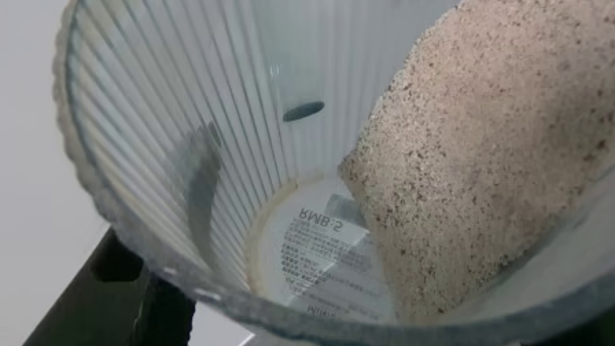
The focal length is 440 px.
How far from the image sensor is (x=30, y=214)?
37.1cm

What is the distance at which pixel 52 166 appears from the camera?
34.8cm

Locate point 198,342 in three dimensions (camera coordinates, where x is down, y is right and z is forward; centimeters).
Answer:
(19.5, -12.5, 51.1)

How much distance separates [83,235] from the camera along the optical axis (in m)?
0.392

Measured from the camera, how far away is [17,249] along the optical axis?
1.280ft

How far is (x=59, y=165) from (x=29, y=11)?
0.120 meters

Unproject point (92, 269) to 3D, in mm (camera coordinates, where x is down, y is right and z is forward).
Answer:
(17, -39, 80)

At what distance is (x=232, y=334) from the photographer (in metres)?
0.511

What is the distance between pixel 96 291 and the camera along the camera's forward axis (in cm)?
7.6

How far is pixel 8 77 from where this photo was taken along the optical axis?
303 mm

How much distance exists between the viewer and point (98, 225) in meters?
0.388

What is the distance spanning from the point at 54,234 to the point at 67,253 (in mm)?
25
